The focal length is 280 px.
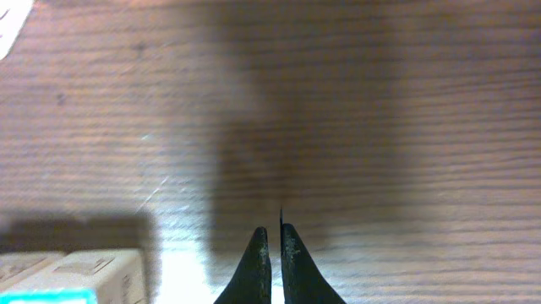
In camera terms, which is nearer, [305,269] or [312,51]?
[305,269]

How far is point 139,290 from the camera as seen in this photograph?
0.107 metres

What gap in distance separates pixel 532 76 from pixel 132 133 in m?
0.157

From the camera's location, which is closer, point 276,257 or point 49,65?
point 276,257

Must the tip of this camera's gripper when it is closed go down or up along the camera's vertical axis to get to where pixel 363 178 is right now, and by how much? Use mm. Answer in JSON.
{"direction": "up", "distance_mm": 24}

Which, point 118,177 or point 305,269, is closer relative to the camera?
point 305,269

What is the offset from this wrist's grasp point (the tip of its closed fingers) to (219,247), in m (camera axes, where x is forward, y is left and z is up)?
(0.014, 0.019, -0.004)

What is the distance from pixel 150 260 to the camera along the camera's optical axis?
11.0cm

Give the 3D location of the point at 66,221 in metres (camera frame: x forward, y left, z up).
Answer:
(0.110, 0.081, -0.029)

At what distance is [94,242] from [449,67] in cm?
15.6

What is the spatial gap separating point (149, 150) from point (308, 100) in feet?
0.215

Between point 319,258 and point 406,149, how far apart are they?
55mm

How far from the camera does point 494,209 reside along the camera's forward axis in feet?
0.348

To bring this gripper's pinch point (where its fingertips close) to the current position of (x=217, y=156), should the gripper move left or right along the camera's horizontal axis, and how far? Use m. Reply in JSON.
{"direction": "left", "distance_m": 0.019}

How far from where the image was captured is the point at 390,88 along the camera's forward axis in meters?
0.106

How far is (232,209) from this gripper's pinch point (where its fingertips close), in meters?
0.022

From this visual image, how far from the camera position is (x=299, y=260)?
0.232ft

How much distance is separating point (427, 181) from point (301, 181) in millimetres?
49

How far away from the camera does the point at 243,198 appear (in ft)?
0.355

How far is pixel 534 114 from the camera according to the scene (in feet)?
0.343

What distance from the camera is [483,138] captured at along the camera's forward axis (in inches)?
4.15

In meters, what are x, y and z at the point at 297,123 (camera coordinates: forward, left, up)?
(0.107, -0.012, 0.010)

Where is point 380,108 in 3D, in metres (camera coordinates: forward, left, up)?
(0.106, -0.044, 0.016)

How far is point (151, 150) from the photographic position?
10.8cm

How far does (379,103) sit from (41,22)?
13.7 centimetres
